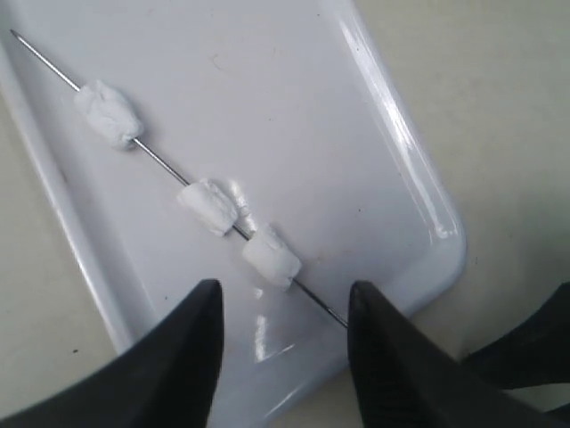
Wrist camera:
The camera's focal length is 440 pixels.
**Question:** Does the metal skewer appear on the right-hand side relative to the gripper? (Y/N)
**Answer:** N

**Question:** How far left or right of the fingertips is the tray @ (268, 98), in inches? Reply in plain English.
**Answer:** 0.4 inches left to line up with the tray.

**Question:** How far ahead of your fingertips is the metal skewer, counting only the way the gripper faces, in inches? Reply in plain English.
**Answer:** 3.6 inches from the fingertips.

**Question:** What's the approach distance from the fingertips to the tray, in inches? Reply in plain English.
**Answer:** About 5.2 inches.

